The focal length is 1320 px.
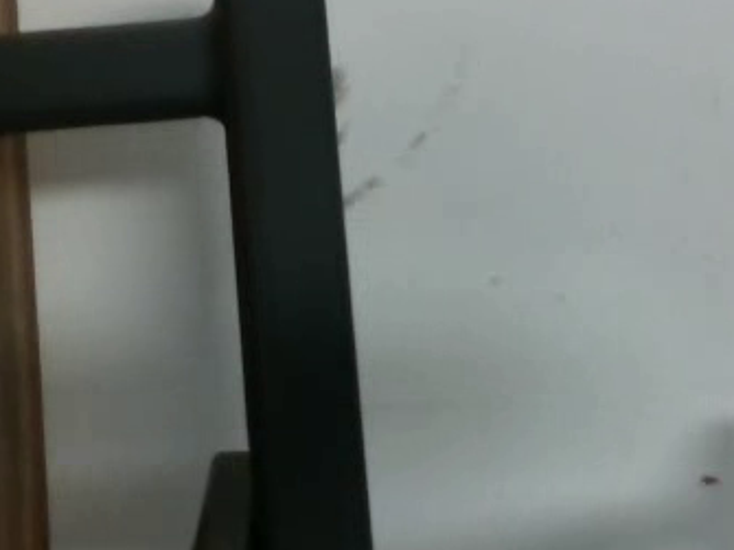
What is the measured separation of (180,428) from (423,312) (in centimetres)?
4.8

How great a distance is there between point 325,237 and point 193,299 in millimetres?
68

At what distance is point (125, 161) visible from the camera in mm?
241

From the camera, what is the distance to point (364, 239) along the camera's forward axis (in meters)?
0.239

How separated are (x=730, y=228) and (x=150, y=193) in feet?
0.341

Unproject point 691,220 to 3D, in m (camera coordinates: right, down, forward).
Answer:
(0.057, -0.010, 0.238)

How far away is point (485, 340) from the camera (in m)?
0.235

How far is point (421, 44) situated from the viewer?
245mm

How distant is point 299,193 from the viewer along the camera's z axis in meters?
0.174

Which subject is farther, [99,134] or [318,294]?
[99,134]

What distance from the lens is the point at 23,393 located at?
0.224 meters

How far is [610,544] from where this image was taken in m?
0.228

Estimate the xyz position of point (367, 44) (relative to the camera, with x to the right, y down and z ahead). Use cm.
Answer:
(0.0, -4.2, 24.5)

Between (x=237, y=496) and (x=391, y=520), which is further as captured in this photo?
(x=391, y=520)

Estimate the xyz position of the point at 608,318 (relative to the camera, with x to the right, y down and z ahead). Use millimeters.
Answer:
(43, 8, 235)

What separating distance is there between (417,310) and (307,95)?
0.222 feet

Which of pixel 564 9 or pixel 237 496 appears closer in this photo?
pixel 237 496

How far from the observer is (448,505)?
23.0 cm

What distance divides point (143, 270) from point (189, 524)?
46mm

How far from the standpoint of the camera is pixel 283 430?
16.5 cm

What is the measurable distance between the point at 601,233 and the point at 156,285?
0.263ft
